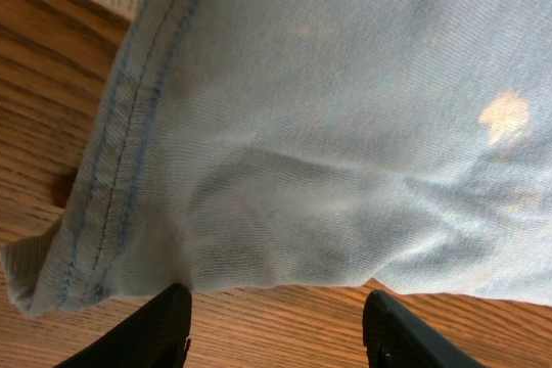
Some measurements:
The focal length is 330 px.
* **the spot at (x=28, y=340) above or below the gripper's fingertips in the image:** Below
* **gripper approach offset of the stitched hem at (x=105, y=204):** 17 millimetres
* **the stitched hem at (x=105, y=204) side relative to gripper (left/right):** Left
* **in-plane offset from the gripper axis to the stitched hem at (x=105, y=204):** 52 millimetres to the left, 22 millimetres up
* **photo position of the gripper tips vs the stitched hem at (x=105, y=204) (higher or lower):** Lower
